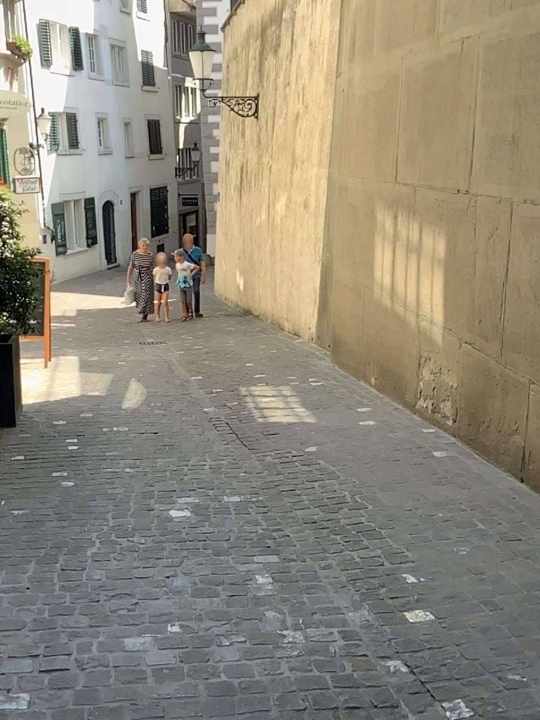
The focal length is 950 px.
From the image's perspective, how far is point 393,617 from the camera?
3516 mm

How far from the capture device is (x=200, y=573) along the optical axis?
393cm

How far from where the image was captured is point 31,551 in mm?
4133

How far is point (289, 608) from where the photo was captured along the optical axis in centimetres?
360

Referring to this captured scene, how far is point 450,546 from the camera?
4.23 m

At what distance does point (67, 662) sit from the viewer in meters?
3.12

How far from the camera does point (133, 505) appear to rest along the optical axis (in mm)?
4778
